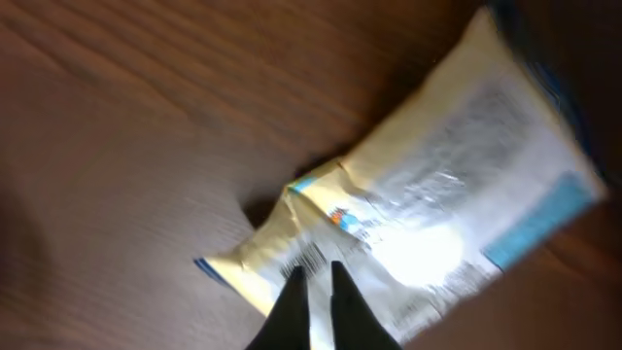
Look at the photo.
Prompt: How far must I push the gripper forward so the fingertips line up with the packet seen at (429, 209)? A rough figure will do.
Response: 0.08 metres.

Prompt: Can you confirm the jaws are lined up with the packet seen at (429, 209) to within 0.04 metres?
Response: No.

